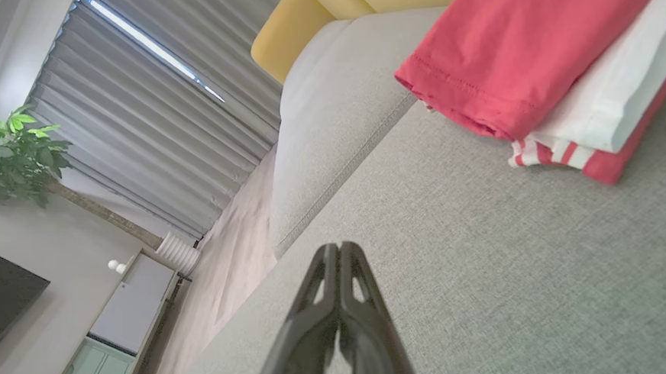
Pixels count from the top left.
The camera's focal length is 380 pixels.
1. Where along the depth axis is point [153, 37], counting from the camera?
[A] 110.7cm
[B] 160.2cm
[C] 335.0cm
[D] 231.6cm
C
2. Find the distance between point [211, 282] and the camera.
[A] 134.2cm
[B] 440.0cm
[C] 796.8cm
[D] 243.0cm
D
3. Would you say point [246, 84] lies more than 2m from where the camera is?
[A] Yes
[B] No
A
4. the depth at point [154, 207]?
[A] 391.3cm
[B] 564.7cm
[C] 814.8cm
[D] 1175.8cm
A
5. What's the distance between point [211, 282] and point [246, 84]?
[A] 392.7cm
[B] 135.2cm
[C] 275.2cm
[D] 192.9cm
D
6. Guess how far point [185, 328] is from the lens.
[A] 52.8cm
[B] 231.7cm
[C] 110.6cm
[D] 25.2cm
B
